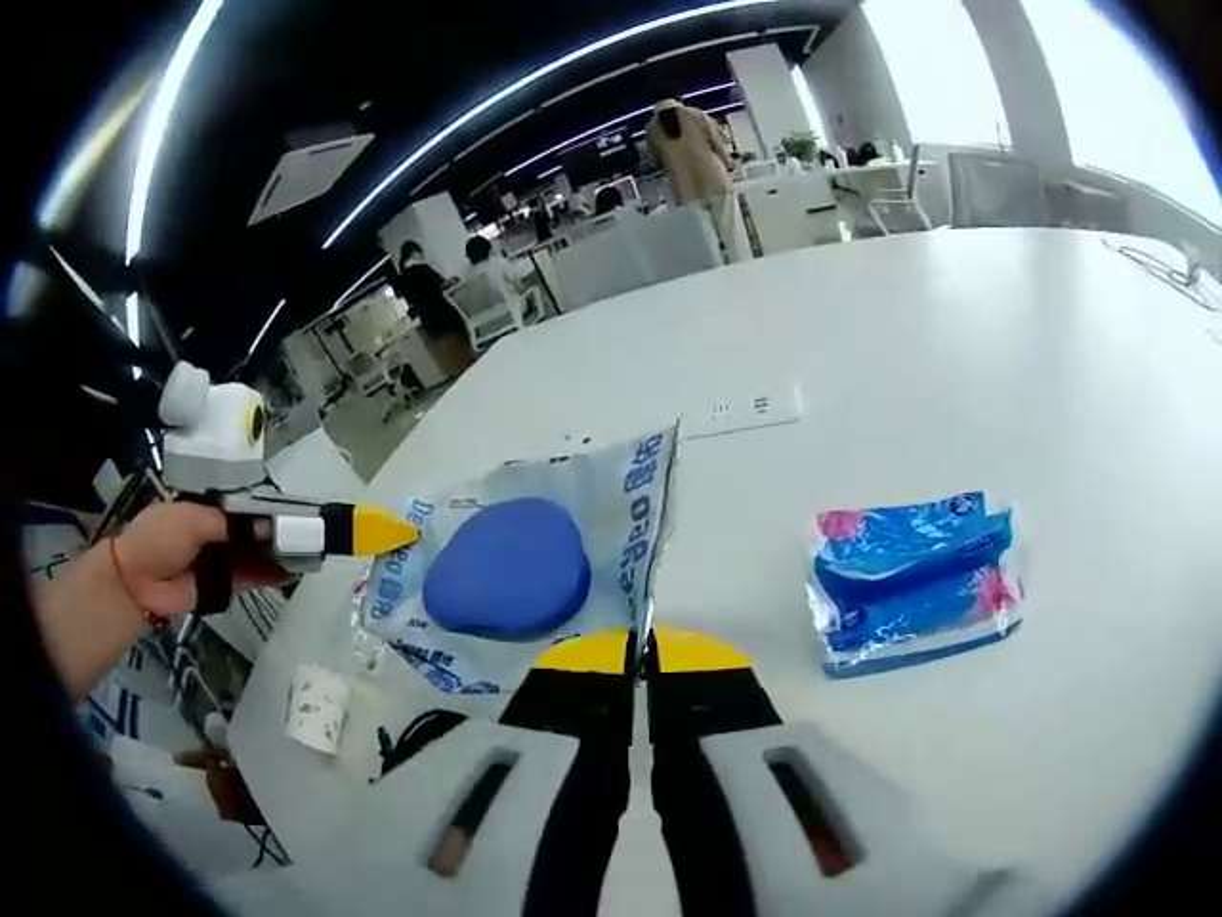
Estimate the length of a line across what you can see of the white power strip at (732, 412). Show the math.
Real span ≈ 12.5 cm
Endpoints: (682, 422), (800, 401)
Span in the image = √((800 − 682)² + (422 − 401)²) = 120 px
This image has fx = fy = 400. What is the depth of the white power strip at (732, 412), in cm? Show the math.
Distance = focal length × real span / span in the image = 400 × 12.5 / 120 = 41.7 cm
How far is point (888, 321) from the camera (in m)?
0.422
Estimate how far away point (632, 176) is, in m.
2.733
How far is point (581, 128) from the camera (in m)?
3.884
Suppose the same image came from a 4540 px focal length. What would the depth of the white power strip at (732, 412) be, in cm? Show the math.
Distance = focal length × real span / span in the image = 4540 × 12.5 / 120 = 472.9 cm
